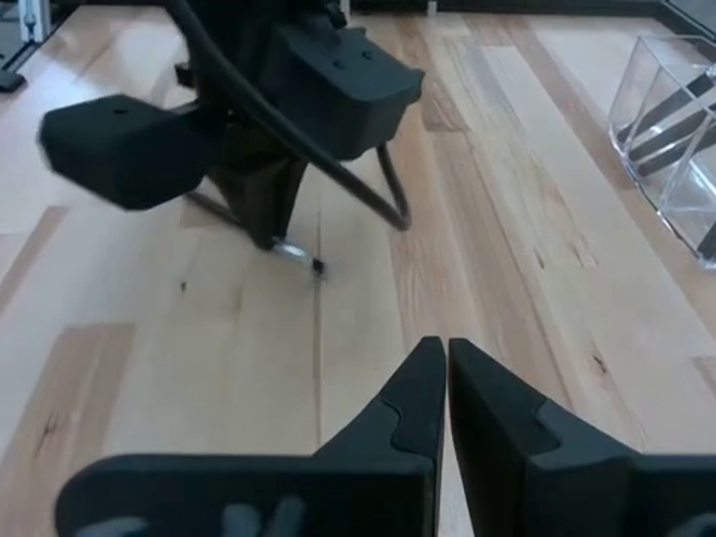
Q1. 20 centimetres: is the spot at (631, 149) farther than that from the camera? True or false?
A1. true

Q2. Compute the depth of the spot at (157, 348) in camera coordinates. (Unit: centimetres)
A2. roughly 25.1 centimetres

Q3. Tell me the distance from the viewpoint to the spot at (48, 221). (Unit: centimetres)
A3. roughly 31.8 centimetres

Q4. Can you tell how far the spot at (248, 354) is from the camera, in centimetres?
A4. roughly 24.9 centimetres

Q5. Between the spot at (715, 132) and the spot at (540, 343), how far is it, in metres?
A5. roughly 0.174 metres

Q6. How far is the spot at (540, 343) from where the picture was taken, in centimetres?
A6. roughly 25.3 centimetres

